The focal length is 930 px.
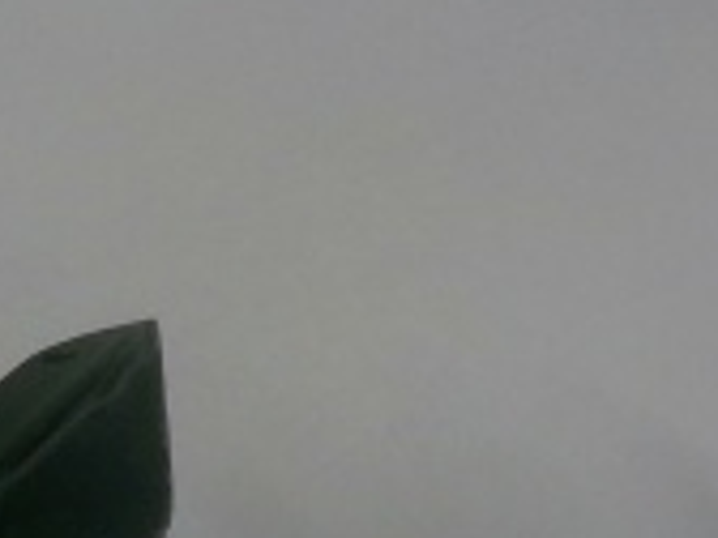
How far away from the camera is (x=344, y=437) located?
0.18 m

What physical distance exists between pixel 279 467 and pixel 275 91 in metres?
0.13

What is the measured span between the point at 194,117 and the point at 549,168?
98 mm

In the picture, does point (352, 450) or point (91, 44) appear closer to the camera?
point (352, 450)

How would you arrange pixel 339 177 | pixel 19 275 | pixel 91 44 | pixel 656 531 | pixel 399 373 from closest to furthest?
pixel 656 531 < pixel 399 373 < pixel 19 275 < pixel 339 177 < pixel 91 44

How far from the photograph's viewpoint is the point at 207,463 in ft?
0.58

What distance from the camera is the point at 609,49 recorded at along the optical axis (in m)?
0.29

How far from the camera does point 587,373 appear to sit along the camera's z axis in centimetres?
19.2

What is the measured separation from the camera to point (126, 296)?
212mm

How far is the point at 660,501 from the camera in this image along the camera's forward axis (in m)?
0.17

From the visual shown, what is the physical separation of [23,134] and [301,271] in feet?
0.31

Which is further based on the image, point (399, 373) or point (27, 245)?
point (27, 245)

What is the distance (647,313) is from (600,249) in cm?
2.3

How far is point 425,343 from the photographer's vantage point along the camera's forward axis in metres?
0.20

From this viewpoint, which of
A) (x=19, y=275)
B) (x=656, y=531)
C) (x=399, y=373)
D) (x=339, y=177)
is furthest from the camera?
(x=339, y=177)

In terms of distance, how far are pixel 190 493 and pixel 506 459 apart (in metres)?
0.06

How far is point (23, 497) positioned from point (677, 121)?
23.0cm

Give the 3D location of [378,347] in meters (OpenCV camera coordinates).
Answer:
(0.005, 0.017, 0.199)

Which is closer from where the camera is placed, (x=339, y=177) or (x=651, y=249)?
(x=651, y=249)

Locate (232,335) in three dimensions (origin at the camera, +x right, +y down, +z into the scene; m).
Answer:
(-0.026, 0.014, 0.203)

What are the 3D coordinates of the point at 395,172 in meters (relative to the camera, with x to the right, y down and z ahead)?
(0.010, -0.025, 0.243)

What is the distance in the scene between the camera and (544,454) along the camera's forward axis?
0.581ft

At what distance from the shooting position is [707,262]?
8.51 inches
